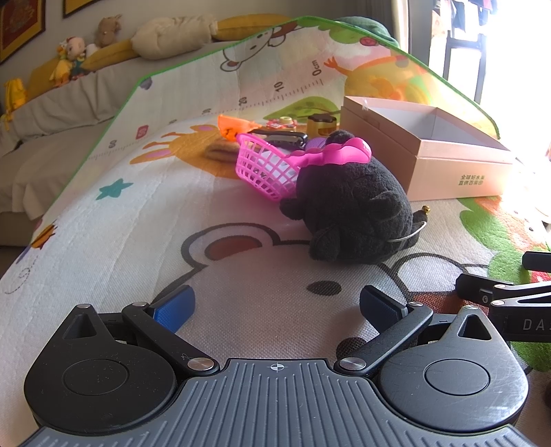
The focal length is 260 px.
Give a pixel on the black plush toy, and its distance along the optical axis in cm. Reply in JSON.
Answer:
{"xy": [351, 206], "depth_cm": 13.7}

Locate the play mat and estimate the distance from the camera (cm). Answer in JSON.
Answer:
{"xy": [121, 219], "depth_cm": 21.0}

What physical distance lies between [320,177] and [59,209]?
67.7cm

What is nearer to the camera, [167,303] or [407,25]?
[167,303]

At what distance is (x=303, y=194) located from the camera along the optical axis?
161 millimetres

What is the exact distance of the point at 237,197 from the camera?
9.79 inches

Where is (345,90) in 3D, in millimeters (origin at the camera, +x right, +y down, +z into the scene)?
(154, -300, 498)

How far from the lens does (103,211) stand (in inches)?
8.61

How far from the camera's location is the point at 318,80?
20.63 inches

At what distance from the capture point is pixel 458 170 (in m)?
0.222

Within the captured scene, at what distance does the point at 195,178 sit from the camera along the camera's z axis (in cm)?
27.4

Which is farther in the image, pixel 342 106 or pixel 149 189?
pixel 342 106

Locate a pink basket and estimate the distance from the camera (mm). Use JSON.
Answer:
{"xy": [265, 169], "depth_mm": 183}

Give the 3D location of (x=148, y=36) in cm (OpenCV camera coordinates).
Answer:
(-56.4, -84.1, 80.1)

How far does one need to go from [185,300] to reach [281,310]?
0.057 m

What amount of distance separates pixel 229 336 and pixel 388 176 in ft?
0.421

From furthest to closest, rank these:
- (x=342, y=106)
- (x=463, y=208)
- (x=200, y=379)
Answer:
(x=342, y=106), (x=463, y=208), (x=200, y=379)

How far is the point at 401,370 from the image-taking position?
54mm

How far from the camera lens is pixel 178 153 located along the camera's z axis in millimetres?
325

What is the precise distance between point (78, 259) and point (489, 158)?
43.7 centimetres
